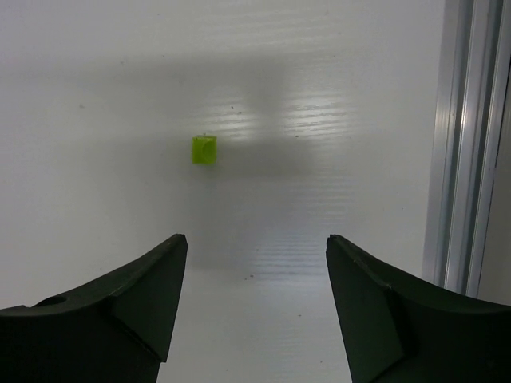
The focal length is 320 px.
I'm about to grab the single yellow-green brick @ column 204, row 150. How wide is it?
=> 16 mm
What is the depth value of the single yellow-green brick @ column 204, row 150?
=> 189 mm
